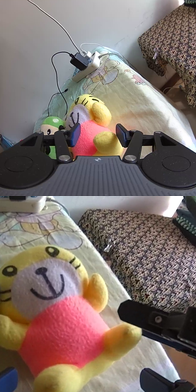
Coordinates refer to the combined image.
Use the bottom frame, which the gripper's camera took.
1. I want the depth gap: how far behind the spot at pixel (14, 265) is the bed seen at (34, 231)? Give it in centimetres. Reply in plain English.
Approximately 15 centimeters.
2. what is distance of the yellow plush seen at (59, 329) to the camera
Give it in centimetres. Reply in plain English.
About 17 centimeters.
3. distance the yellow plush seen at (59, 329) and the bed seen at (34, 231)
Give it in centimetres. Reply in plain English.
About 25 centimeters apart.
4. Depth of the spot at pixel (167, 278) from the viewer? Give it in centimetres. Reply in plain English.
Roughly 58 centimeters from the viewpoint.
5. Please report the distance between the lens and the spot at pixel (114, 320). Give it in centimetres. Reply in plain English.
Its depth is about 27 centimeters.
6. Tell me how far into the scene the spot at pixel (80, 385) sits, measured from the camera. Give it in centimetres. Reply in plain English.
Estimated at 15 centimeters.
